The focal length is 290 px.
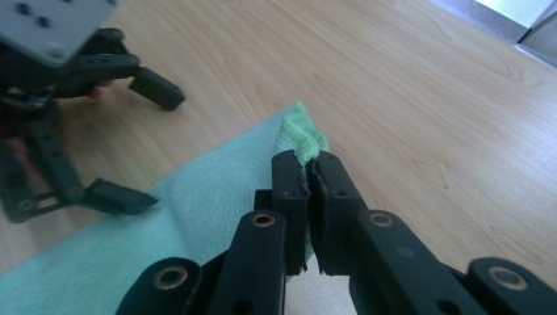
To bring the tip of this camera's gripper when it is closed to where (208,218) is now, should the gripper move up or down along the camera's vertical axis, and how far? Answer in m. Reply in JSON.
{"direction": "down", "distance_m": 0.036}

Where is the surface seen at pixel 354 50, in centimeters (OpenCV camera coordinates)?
(8.2, -11.5, 30.7)

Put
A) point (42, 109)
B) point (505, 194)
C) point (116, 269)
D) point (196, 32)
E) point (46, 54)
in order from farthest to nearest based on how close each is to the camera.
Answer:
point (196, 32), point (505, 194), point (116, 269), point (42, 109), point (46, 54)

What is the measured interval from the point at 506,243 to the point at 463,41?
235mm

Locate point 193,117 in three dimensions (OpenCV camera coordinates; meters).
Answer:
(-0.073, -0.035, 0.249)

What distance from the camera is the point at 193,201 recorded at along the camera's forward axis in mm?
204

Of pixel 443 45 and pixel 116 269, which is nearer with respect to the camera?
pixel 116 269

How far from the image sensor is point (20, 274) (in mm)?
177

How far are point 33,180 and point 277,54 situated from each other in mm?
228

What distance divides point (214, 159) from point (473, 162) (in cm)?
21.4

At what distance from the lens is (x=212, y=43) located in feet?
0.990

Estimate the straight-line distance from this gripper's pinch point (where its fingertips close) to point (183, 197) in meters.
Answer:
0.123

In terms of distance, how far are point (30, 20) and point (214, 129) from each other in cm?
13.2

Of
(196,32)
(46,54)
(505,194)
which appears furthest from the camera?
(196,32)

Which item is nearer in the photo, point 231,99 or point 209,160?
point 209,160

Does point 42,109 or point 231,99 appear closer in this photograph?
point 42,109

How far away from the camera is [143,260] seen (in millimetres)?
184

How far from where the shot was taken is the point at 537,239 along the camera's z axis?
204mm

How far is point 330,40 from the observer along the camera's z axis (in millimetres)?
314

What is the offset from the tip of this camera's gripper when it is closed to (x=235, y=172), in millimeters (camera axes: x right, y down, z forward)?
(-41, 5, 106)

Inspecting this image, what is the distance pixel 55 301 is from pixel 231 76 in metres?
0.215

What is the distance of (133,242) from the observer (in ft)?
0.625

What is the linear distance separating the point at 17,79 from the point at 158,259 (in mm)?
127

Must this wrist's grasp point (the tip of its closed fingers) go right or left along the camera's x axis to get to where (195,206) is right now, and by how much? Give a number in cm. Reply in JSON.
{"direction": "left", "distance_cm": 6.8}

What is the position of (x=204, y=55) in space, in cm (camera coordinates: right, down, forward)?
(-7.5, -10.4, 29.1)

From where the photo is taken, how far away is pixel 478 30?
0.336 metres

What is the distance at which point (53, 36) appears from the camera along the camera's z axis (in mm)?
141
